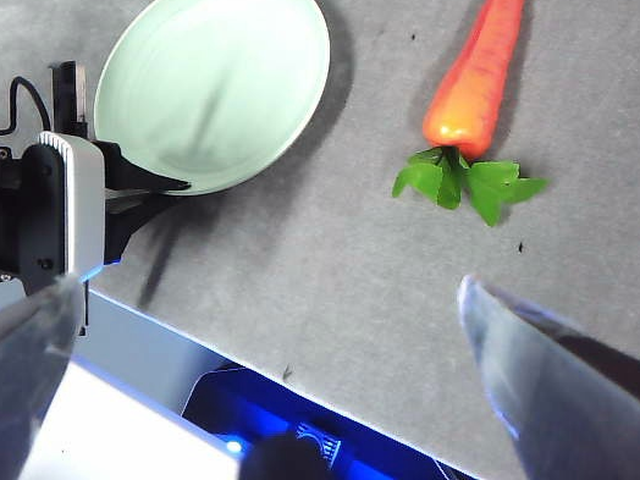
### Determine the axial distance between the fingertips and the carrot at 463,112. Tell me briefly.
Roughly 8.0in ahead of the tips.

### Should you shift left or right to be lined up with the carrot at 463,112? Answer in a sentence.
I'd say right.

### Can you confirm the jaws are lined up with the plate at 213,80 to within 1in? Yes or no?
no

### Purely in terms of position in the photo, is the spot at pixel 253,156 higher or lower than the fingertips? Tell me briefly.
In the photo, the spot at pixel 253,156 appears higher than the fingertips.

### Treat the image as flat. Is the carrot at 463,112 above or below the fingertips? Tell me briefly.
In the image, the carrot at 463,112 is above the fingertips.

